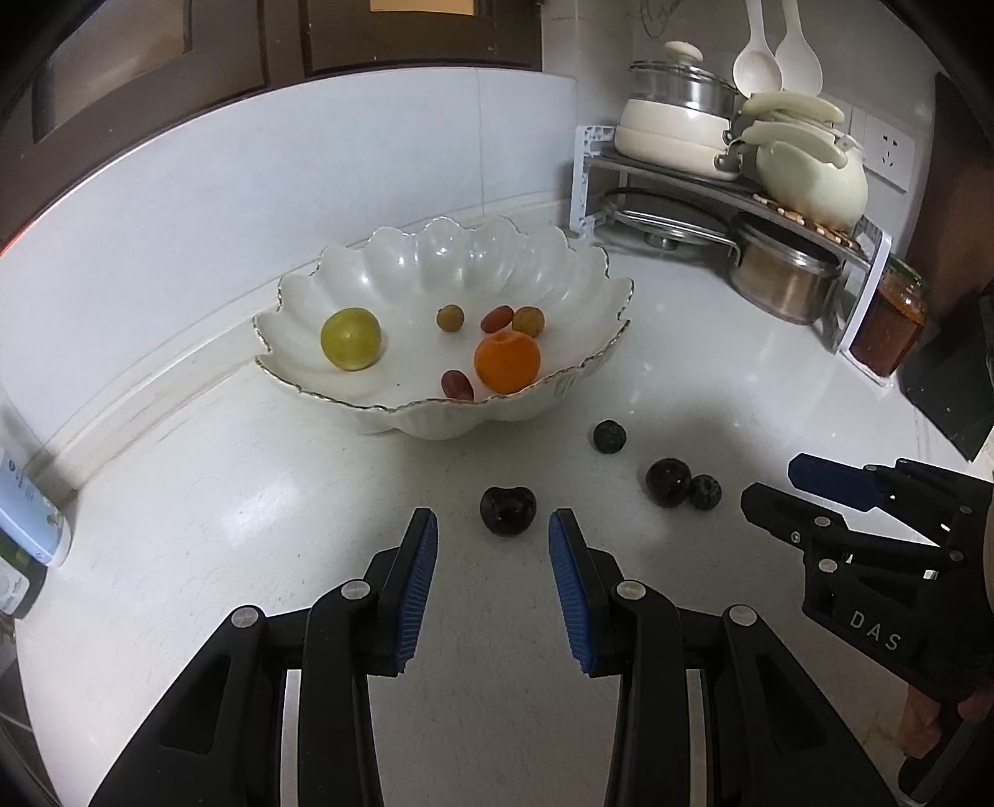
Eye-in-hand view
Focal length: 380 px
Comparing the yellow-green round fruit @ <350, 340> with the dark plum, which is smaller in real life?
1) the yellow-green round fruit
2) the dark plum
2) the dark plum
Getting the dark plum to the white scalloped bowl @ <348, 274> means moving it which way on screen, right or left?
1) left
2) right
1) left
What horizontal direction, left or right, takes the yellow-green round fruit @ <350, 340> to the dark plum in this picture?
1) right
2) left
1) right
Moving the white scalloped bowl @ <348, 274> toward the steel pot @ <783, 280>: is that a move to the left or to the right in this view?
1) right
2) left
1) right
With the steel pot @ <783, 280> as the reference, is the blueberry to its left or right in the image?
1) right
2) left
2) left
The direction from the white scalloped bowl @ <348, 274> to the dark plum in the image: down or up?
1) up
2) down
2) down
